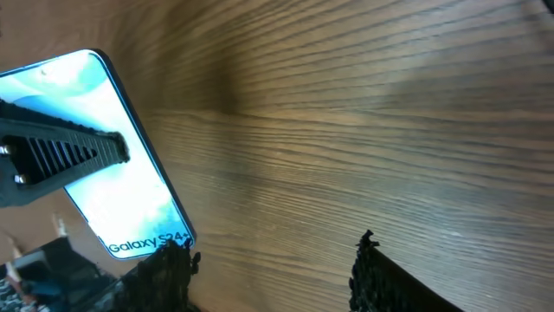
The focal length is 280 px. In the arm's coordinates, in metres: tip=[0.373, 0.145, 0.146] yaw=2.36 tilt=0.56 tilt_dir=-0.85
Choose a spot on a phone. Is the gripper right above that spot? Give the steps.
Phone: at (67, 87)
Spot straight below the gripper: (383, 135)
Error right in the picture: about -0.154 m
Error up in the picture: about 0.042 m
Picture right, in the arm's axes = (cos(yaw), sin(yaw)) = (cos(2.36), sin(2.36)) = (-0.710, 0.704)
Picture up, in the arm's axes = (-sin(yaw), cos(yaw)) = (-0.704, -0.710)
Move = error right * picture right + error up * picture up = -0.154 * (-0.710, 0.704) + 0.042 * (-0.704, -0.710) = (0.080, -0.138) m
Goal = tip + move = (0.373, 0.145) + (0.080, -0.138) = (0.453, 0.007) m
Distance to move = sqrt(0.080^2 + (-0.138)^2) = 0.160 m
Lined up (within 0.02 m)? 0.160 >= 0.02, so no
